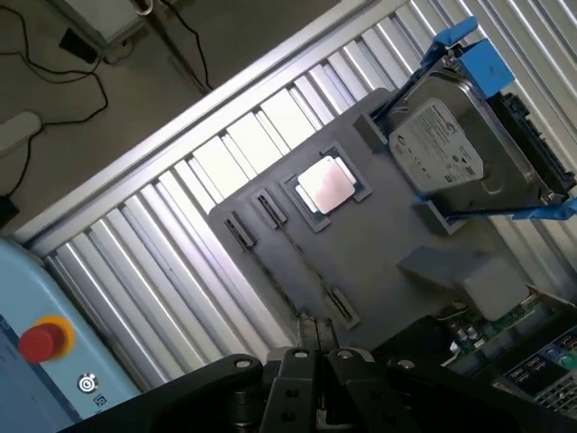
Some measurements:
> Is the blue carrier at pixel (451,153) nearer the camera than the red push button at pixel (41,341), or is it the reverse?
blue carrier
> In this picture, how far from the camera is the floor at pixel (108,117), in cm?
119.4
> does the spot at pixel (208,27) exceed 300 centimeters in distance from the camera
no
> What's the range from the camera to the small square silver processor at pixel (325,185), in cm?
31.9
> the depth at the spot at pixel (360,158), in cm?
33.2
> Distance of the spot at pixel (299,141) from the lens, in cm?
34.0
